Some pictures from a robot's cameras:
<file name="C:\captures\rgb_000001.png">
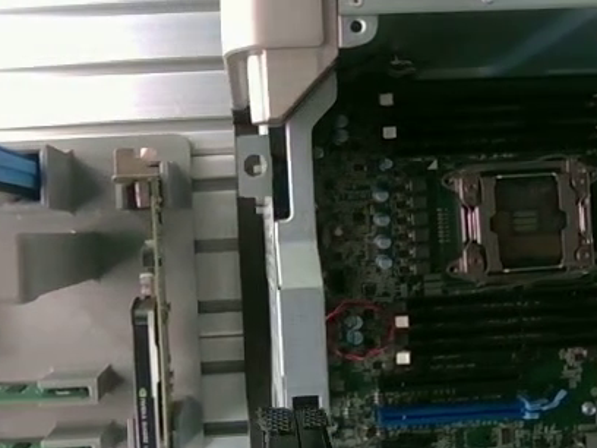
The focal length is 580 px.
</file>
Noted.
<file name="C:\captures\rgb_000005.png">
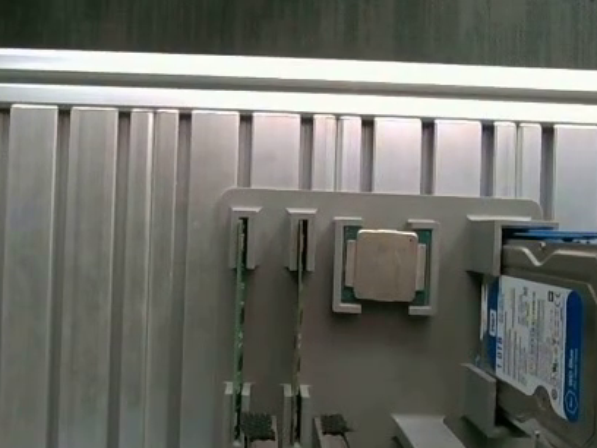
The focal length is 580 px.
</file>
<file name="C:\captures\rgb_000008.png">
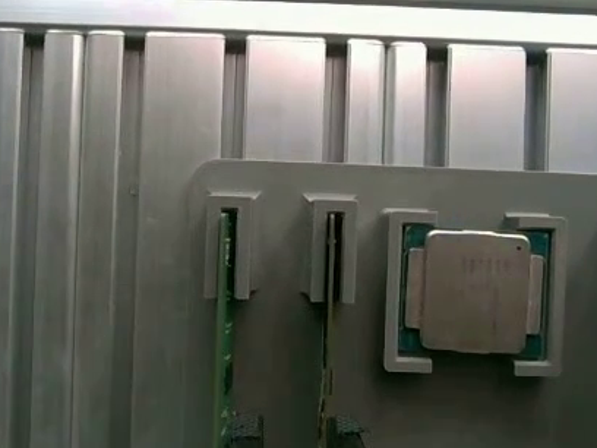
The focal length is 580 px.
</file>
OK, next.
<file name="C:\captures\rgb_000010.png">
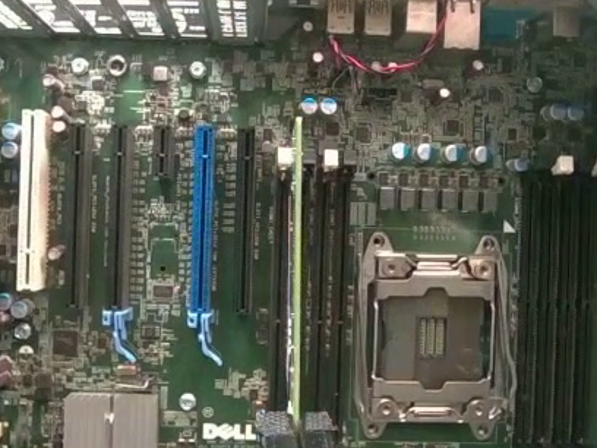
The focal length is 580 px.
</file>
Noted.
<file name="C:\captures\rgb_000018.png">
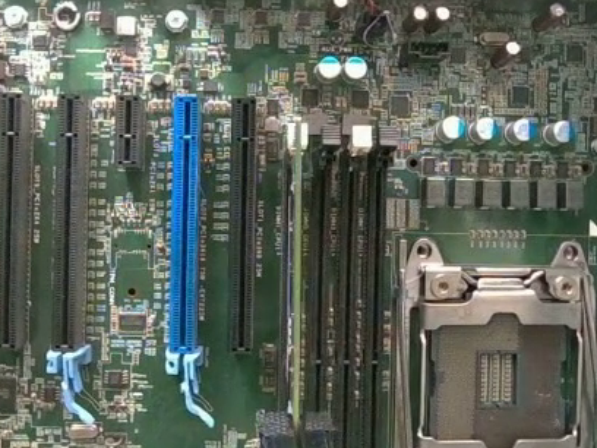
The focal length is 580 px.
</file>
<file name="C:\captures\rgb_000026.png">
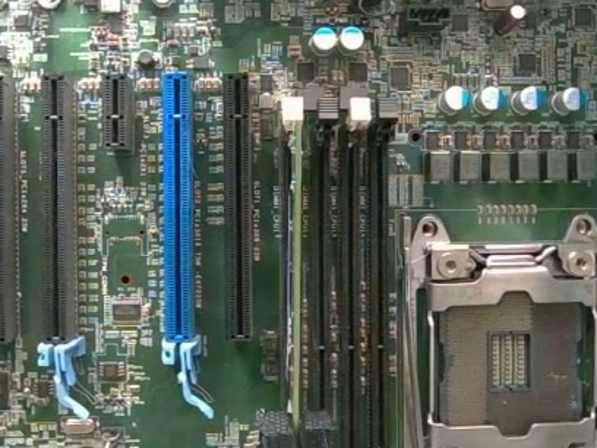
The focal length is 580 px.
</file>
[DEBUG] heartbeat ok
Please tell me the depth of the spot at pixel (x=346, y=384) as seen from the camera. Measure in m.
It's 0.205 m away.
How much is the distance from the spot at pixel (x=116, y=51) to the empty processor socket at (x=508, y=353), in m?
My estimate is 0.176 m.
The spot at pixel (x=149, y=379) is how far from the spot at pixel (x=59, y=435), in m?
Straight line: 0.038 m.
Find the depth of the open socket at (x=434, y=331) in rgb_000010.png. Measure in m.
The camera is 0.293 m from the open socket at (x=434, y=331) in rgb_000010.png.
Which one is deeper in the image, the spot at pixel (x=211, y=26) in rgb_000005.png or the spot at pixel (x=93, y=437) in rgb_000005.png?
Probably the spot at pixel (x=211, y=26) in rgb_000005.png.
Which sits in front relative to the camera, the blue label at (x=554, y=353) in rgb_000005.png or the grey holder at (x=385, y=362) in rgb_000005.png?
The blue label is the nearer one.
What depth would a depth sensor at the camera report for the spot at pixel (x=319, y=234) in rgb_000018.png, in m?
The camera is 0.214 m from the spot at pixel (x=319, y=234) in rgb_000018.png.
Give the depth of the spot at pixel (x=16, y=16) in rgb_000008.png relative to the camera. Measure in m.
0.219 m from the camera.
